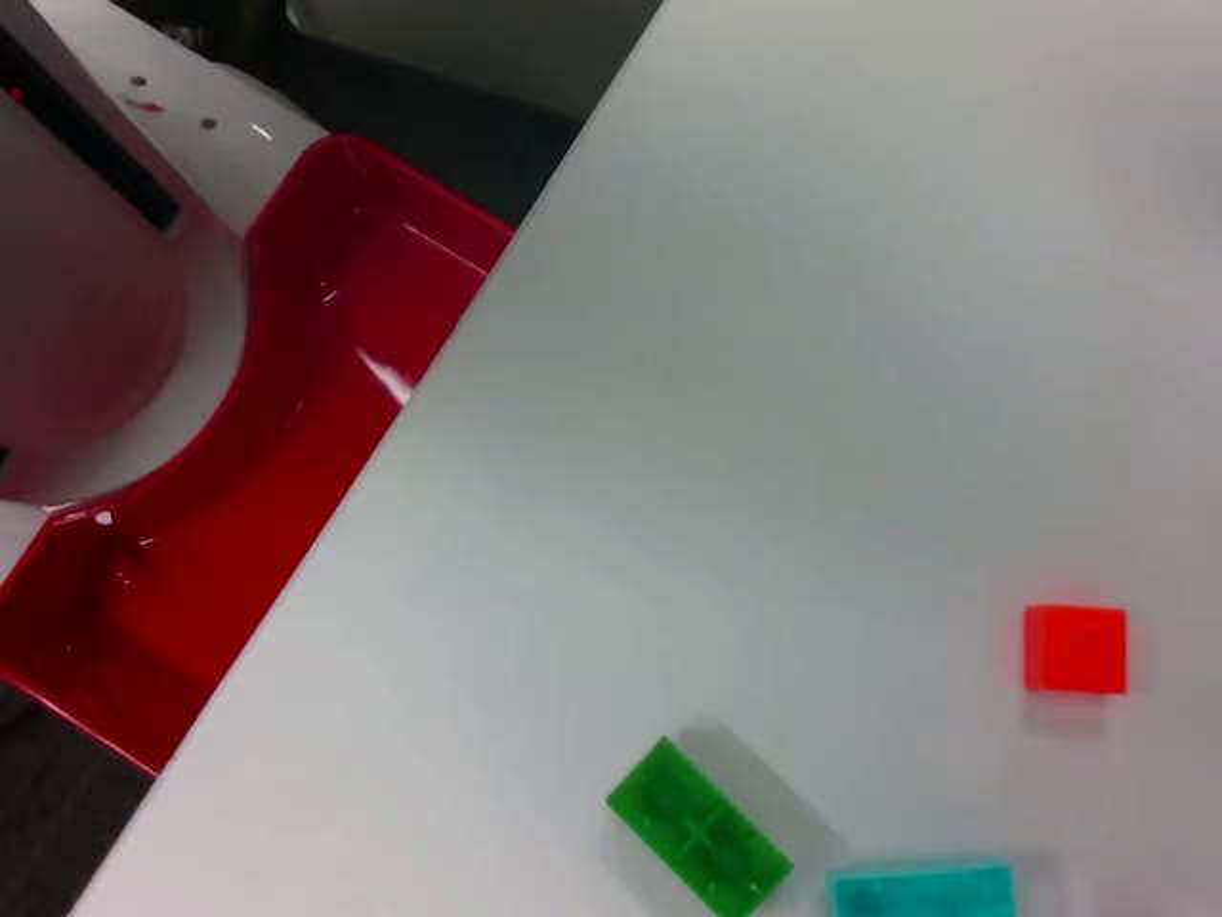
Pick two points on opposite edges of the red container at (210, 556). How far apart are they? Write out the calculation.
Real size ≈ 37.4 cm
Edge pixels: (57, 714), (417, 173)
Size in pixels = sqrt((417 - 57)^2 + (714 - 173)^2) = 650 px
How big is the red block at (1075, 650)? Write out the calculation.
Real size ≈ 1.6 cm
Edge pixels: (1075, 606), (1075, 694)
Size in pixels = 694 - 606 = 88 px
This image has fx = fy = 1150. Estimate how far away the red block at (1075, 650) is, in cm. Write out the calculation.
Distance from the camera = focal length * real size / size in pixels = 1150 * 1.6 / 88 = 20.9 cm
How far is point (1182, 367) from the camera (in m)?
0.23
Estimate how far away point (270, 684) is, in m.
0.22
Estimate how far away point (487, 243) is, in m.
0.74
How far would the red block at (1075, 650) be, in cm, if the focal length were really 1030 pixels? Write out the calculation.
Distance from the camera = focal length * real size / size in pixels = 1030 * 1.6 / 88 = 18.7 cm
